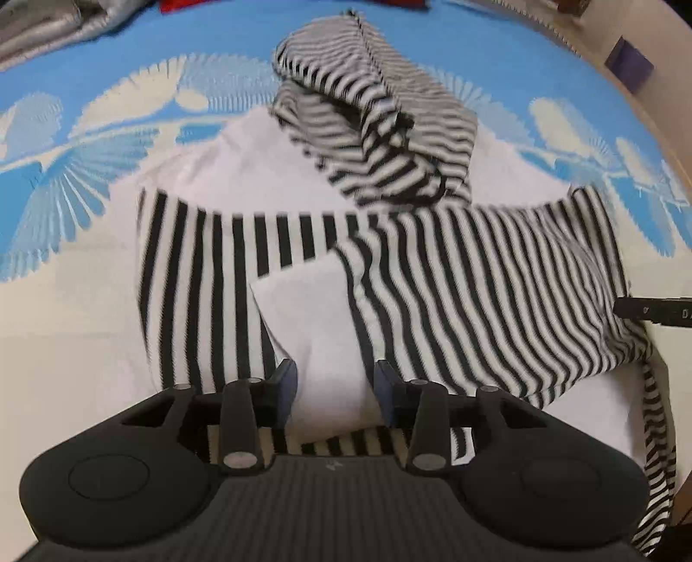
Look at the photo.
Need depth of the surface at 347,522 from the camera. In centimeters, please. Approximately 4.4 cm.
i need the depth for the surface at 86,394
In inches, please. I'd say 6.3 in.
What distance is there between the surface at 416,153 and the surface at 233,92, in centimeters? The distance is about 20.4 cm.
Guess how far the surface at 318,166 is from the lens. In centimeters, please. I'd say 24.5 cm.
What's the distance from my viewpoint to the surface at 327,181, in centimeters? Close to 24.2 cm.
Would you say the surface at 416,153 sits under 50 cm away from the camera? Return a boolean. true
